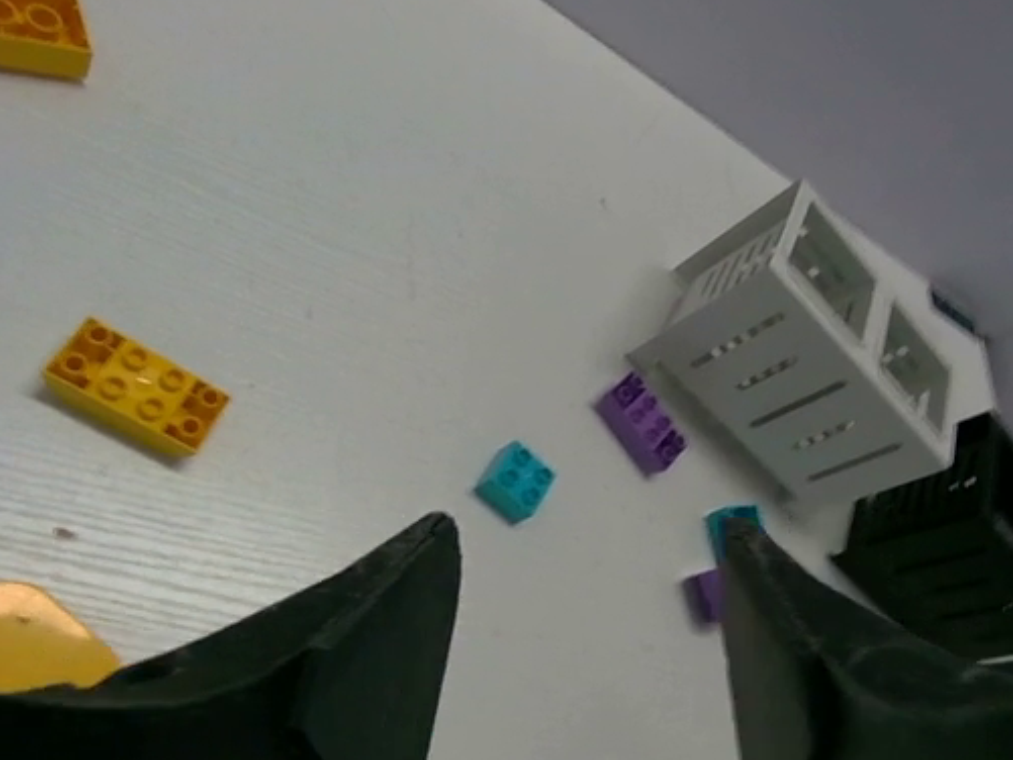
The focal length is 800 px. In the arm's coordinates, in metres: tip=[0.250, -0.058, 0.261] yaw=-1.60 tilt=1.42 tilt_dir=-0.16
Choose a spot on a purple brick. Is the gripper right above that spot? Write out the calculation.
Purple brick: at (702, 587)
Where the gripper would land: (200, 704)
Error right in the picture ≈ 0.268 m
Error up in the picture ≈ 0.102 m
Picture right, in the arm's axes = (cos(yaw), sin(yaw)) = (cos(-1.60), sin(-1.60)) = (-0.029, -1.000)
Picture up, in the arm's axes = (-sin(yaw), cos(yaw)) = (1.000, -0.029)
Move = error right * picture right + error up * picture up = 0.268 * (-0.029, -1.000) + 0.102 * (1.000, -0.029) = (0.094, -0.271) m
Target = tip + move = (0.250, -0.058) + (0.094, -0.271) = (0.344, -0.329) m
Length of the move = sqrt(0.094^2 + (-0.271)^2) = 0.287 m
Lined up (within 0.02 m)? 0.287 >= 0.02, so no
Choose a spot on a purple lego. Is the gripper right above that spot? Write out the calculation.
Purple lego: at (631, 407)
Where the gripper would land: (200, 704)
Error right in the picture ≈ 0.205 m
Error up in the picture ≈ 0.206 m
Picture right, in the arm's axes = (cos(yaw), sin(yaw)) = (cos(-1.60), sin(-1.60)) = (-0.029, -1.000)
Picture up, in the arm's axes = (-sin(yaw), cos(yaw)) = (1.000, -0.029)
Move = error right * picture right + error up * picture up = 0.205 * (-0.029, -1.000) + 0.206 * (1.000, -0.029) = (0.200, -0.211) m
Target = tip + move = (0.250, -0.058) + (0.200, -0.211) = (0.450, -0.269) m
Length of the move = sqrt(0.200^2 + (-0.211)^2) = 0.291 m
Lined up (within 0.02 m)? 0.291 >= 0.02, so no
